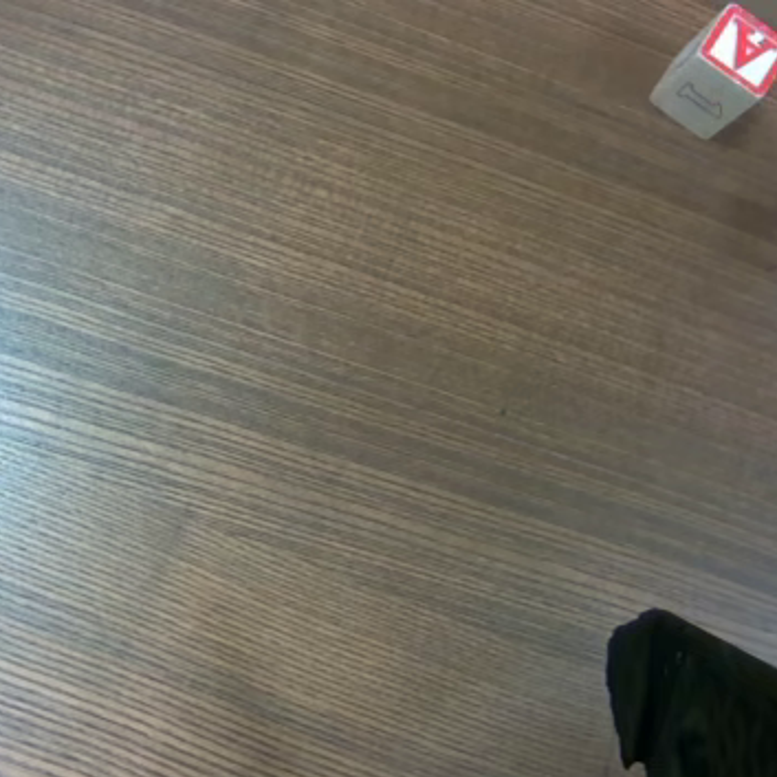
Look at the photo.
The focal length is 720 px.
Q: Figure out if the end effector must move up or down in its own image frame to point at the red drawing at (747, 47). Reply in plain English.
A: Up, as the camera sees it.
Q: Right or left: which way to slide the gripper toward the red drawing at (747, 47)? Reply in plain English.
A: That's right.
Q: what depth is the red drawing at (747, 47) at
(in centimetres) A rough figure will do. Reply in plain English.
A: Roughly 27 cm.
